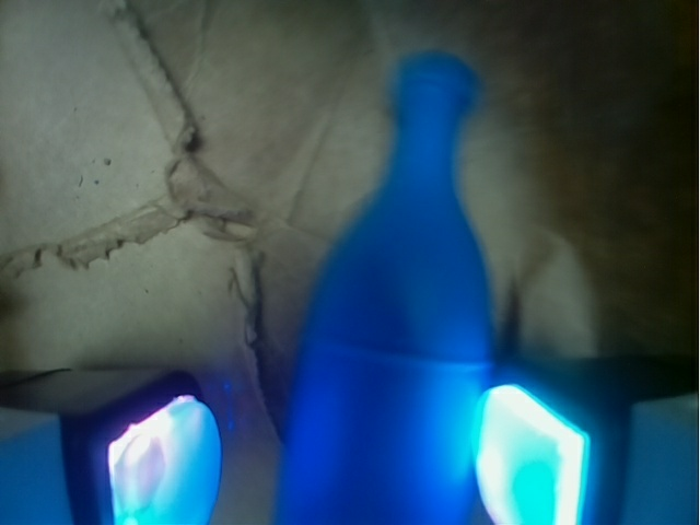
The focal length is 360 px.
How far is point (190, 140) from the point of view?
0.227 feet

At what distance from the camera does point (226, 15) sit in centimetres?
6.8

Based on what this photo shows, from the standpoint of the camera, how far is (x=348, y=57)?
76 mm

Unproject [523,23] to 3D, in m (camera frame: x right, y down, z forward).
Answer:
(0.041, -0.053, 0.073)

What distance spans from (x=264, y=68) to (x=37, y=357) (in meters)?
0.072

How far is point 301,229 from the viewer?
0.250 ft

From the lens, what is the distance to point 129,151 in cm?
6.8

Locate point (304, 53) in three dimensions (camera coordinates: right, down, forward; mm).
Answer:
(-6, -44, 73)

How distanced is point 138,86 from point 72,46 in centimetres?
1.5

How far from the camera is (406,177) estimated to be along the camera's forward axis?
79 millimetres

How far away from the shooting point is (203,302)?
7.3cm

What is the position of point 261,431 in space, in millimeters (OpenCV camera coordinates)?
(-15, 35, 76)

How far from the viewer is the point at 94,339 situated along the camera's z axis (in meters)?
0.068

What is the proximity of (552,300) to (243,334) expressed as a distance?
0.072 meters

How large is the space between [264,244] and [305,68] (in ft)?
0.123

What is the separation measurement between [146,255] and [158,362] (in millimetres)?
22

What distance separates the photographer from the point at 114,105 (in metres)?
0.067

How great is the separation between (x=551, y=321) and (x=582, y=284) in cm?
1.1
